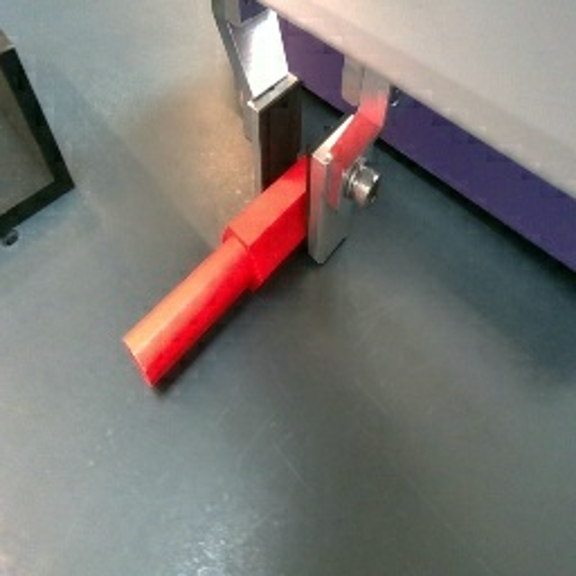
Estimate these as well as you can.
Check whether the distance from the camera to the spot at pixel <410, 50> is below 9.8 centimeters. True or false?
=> true
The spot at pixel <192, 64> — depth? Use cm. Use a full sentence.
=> The z-distance from the camera to the spot at pixel <192, 64> is 21.2 centimeters.
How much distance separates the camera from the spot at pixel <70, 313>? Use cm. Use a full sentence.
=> The spot at pixel <70, 313> has a depth from the camera of 13.1 centimeters.
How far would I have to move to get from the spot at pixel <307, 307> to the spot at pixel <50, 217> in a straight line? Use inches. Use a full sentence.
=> The 3D distance between the spot at pixel <307, 307> and the spot at pixel <50, 217> comes to 4.6 inches.
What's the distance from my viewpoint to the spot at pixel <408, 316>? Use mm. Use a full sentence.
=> The spot at pixel <408, 316> appears at a camera distance of 133 millimeters.
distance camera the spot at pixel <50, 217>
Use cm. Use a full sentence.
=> The camera sees the spot at pixel <50, 217> at a depth of 15.3 centimeters.
